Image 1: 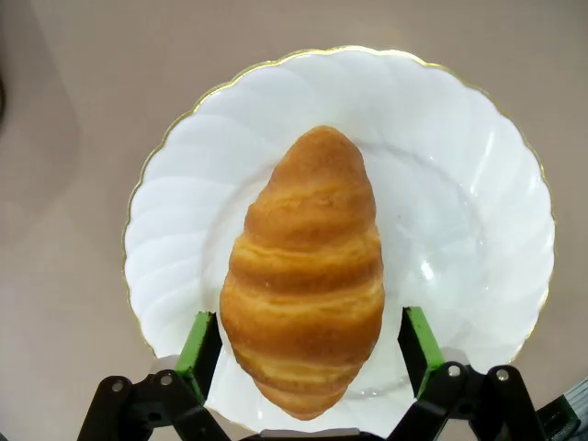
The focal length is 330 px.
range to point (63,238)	6.5 inches
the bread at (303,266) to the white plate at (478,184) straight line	3.4 inches
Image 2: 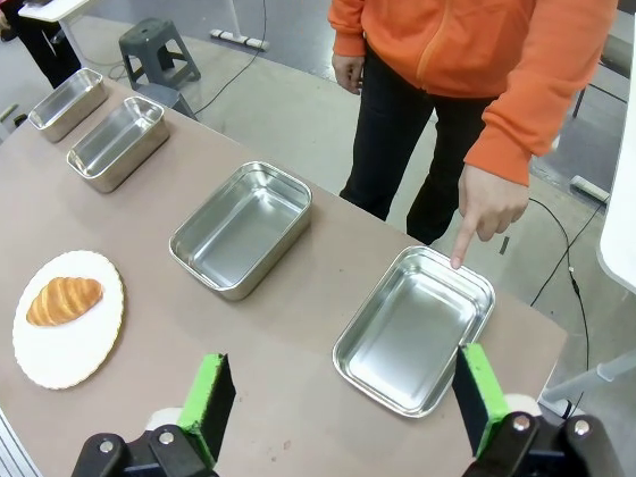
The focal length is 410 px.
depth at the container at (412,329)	19.0 inches
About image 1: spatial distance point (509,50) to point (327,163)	4.3 inches
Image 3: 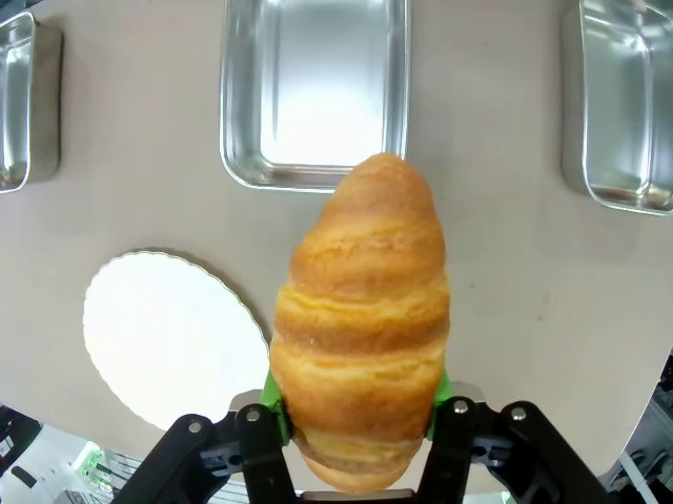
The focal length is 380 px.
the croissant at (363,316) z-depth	4.1 inches
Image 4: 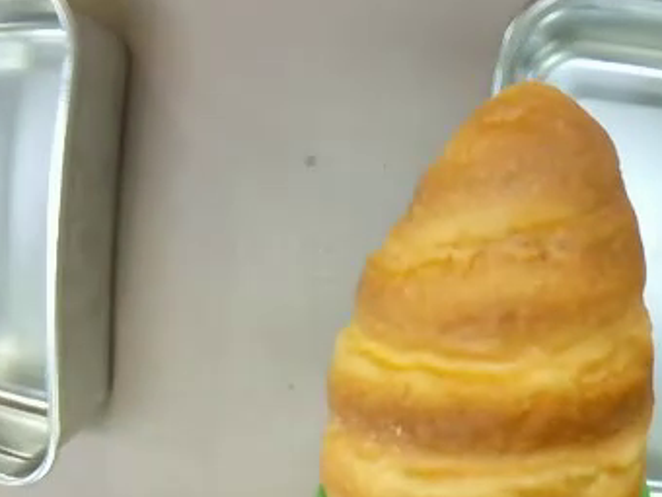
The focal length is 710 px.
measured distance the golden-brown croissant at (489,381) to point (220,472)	8.1 inches
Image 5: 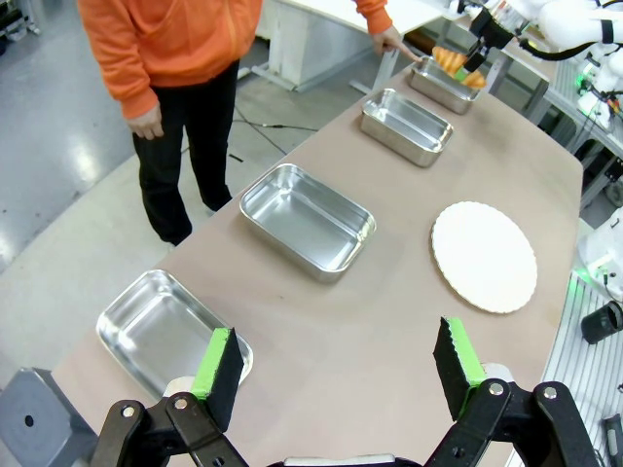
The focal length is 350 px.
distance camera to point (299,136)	76.6 inches
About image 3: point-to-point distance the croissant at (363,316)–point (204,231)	10.1 inches
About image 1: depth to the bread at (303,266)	4.5 inches
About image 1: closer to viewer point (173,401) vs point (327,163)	Point (173,401)
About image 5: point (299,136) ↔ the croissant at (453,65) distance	52.6 inches
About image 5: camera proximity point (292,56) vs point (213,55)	Point (213,55)
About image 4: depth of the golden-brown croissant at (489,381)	4.0 inches
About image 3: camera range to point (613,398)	13.6 inches
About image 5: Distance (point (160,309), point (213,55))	22.9 inches
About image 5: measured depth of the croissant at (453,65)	26.8 inches
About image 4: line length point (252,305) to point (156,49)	4.2 inches
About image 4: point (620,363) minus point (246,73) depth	-6.1 inches
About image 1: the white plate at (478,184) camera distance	5.1 inches
